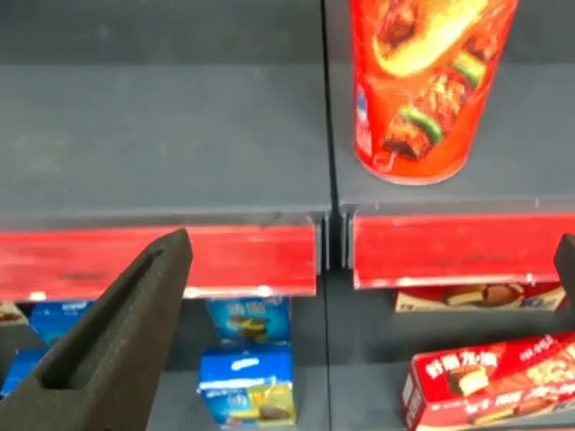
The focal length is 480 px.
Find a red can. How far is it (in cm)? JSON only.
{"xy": [425, 80], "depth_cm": 20.2}
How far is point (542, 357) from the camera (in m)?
0.463
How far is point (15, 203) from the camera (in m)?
0.245
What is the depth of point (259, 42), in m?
0.327
